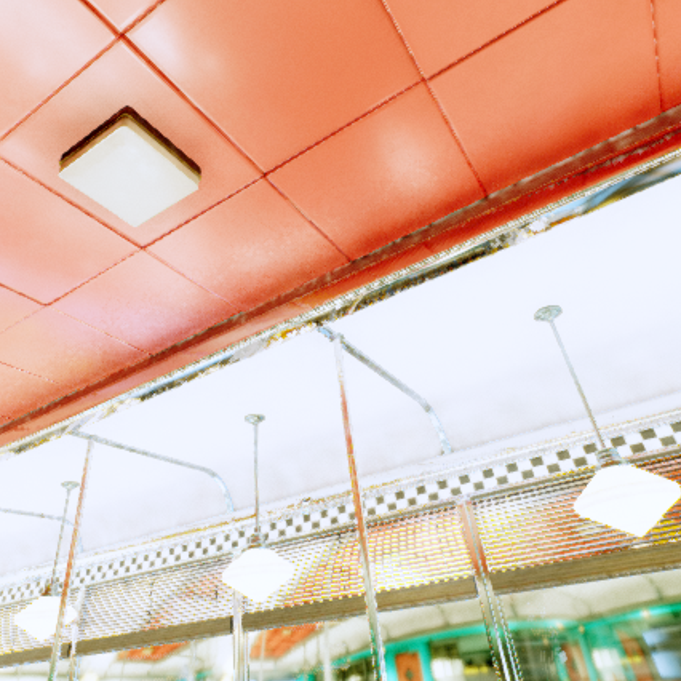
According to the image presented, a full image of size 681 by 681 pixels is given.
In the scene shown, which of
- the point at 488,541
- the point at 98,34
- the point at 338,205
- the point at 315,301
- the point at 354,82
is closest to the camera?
the point at 98,34

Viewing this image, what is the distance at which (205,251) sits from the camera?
86.9 inches

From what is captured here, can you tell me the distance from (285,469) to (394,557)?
108cm

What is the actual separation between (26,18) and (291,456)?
137 inches

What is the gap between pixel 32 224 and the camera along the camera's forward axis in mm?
1948

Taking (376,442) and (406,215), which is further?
(376,442)

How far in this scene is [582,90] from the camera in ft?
5.67

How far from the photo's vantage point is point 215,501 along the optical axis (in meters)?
4.64

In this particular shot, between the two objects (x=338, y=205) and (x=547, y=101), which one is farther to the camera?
(x=338, y=205)

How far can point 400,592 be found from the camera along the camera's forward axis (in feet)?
11.9

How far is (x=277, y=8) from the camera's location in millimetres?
1365

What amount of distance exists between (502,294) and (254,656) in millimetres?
3337

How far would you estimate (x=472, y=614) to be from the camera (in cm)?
344

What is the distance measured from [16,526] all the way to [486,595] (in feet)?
15.5

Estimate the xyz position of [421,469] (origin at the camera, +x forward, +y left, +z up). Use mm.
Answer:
(3780, -565, -893)

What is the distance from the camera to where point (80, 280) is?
2281 millimetres

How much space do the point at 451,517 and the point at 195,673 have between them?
8.07 ft

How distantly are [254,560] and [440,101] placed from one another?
8.42ft

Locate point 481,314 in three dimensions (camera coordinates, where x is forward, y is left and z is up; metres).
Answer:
(2.74, -0.74, 0.15)

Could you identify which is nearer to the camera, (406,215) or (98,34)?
(98,34)

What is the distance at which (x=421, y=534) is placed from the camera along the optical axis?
12.2 ft

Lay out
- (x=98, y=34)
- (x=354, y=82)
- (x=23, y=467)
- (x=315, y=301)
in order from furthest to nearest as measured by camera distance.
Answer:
(x=23, y=467) → (x=315, y=301) → (x=354, y=82) → (x=98, y=34)

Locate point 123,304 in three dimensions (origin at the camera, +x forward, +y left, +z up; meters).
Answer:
(2.48, 1.07, 0.19)
